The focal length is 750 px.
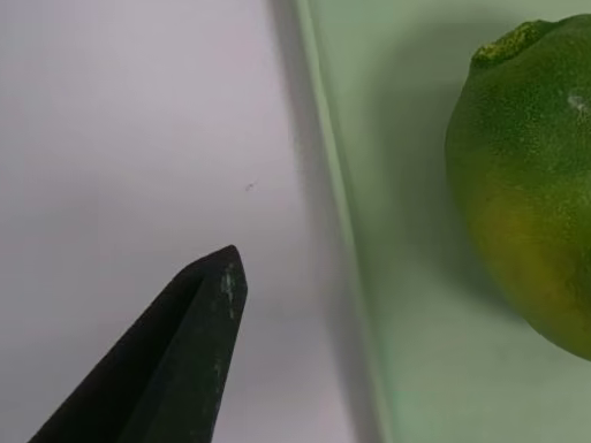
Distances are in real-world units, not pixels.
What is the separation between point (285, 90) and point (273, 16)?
0.76 inches

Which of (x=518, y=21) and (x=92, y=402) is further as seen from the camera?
(x=518, y=21)

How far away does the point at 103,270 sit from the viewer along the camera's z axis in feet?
0.68

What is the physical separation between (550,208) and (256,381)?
97mm

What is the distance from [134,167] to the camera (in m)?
0.21

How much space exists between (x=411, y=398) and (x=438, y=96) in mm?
82

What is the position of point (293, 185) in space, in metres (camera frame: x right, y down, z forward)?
(0.000, -0.009, 0.205)

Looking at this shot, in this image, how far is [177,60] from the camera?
208 millimetres

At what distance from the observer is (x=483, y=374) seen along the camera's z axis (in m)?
0.20

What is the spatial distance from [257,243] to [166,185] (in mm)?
27

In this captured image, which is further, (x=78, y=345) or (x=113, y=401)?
(x=78, y=345)

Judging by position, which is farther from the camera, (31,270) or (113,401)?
(31,270)

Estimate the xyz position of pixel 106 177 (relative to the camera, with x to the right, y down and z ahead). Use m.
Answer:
(-0.046, -0.011, 0.208)

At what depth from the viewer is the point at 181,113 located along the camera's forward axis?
20.7cm

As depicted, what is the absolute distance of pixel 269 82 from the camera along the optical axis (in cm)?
20.6

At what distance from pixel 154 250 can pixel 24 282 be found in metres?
0.03

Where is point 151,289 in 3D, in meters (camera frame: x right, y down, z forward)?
(-0.036, 0.018, 0.206)

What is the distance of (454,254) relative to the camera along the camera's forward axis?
19.9cm

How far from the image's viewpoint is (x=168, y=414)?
0.09 meters

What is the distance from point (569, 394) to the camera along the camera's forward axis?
195 mm
